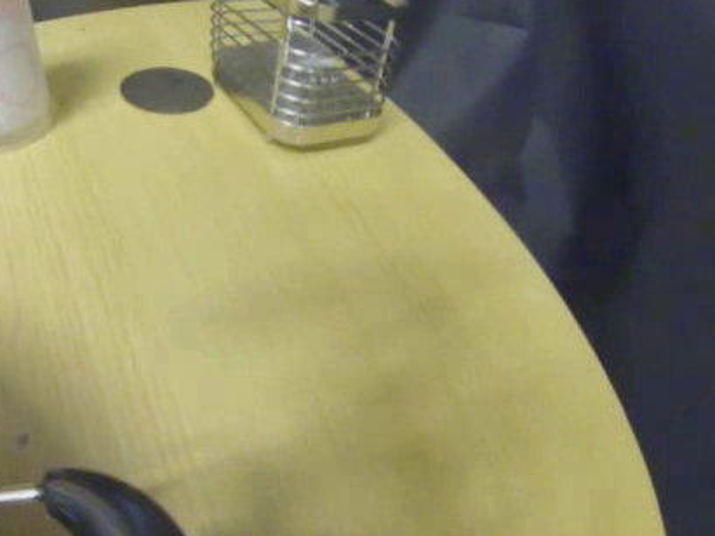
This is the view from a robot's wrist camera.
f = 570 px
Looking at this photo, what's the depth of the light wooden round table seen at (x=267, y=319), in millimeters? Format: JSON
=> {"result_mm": 236}
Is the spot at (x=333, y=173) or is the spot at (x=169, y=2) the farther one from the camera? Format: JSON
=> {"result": "spot at (x=169, y=2)"}
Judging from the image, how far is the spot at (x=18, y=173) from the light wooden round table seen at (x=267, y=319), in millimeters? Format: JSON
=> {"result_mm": 156}
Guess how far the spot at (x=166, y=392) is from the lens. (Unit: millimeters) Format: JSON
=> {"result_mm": 197}
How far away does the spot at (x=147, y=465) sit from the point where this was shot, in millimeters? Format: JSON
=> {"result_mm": 176}
